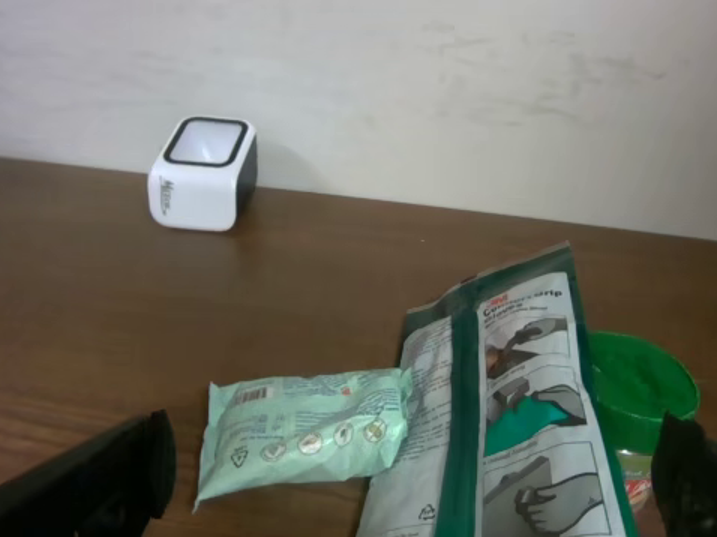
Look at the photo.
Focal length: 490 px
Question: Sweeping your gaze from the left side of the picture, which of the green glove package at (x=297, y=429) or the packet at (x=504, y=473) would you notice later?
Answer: the packet

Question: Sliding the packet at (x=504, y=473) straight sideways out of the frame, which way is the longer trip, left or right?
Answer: left

